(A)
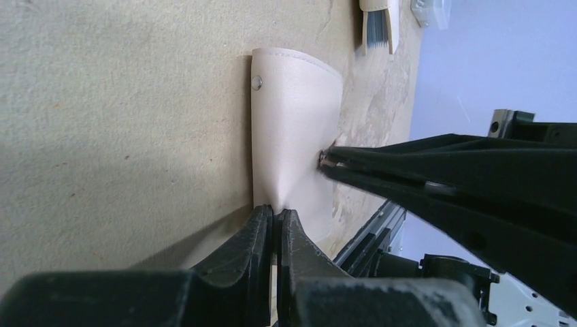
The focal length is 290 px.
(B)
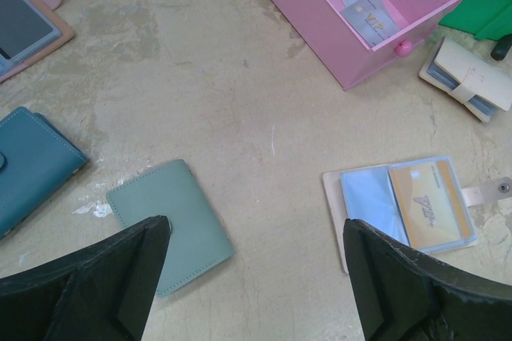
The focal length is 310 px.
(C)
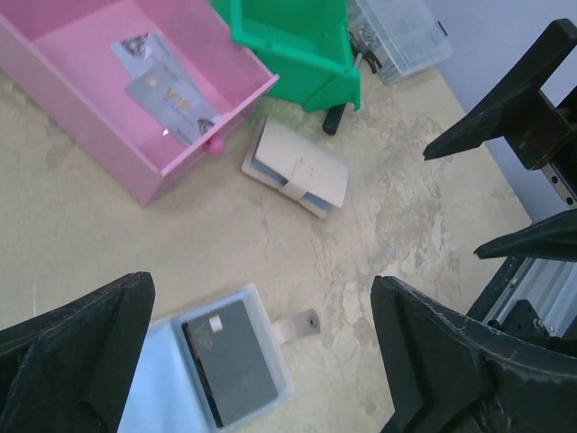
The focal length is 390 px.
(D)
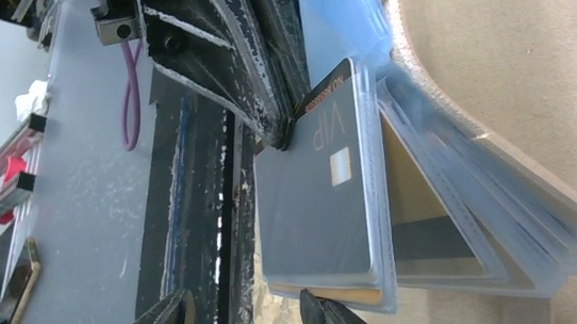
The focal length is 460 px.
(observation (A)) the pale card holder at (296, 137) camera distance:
154 millimeters
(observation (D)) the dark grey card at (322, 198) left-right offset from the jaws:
right: 22 millimeters
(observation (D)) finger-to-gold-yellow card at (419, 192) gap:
65 millimeters
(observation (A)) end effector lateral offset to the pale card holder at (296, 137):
right: 9 millimeters
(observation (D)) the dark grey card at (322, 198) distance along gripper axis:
16 millimeters
